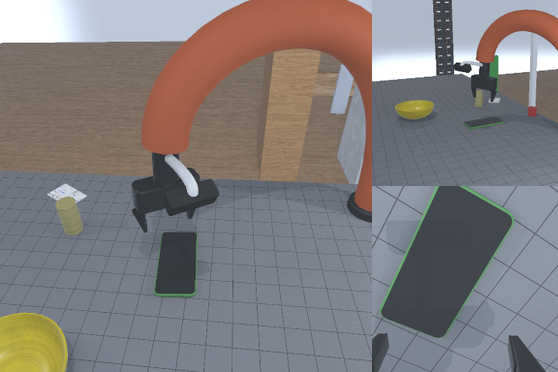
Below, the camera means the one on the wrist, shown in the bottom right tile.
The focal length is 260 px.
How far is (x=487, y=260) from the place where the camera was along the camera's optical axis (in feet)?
0.779

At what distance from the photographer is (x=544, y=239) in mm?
238

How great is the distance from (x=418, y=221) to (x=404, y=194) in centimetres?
2.4

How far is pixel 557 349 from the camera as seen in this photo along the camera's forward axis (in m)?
0.298

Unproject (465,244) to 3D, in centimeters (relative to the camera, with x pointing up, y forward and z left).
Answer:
(3.1, 23.0, -0.1)

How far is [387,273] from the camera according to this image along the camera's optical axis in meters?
0.250

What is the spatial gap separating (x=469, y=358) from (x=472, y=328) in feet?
0.139

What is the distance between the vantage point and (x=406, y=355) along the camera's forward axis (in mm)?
296

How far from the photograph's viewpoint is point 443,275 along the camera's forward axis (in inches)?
9.58

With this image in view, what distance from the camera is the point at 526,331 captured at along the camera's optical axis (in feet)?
0.935

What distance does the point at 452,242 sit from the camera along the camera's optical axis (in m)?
0.229

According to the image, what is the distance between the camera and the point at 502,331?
11.18 inches

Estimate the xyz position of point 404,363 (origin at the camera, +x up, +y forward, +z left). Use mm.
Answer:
(-98, 301, 70)

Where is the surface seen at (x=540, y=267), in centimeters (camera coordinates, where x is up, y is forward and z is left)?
(1.1, 25.1, -7.5)
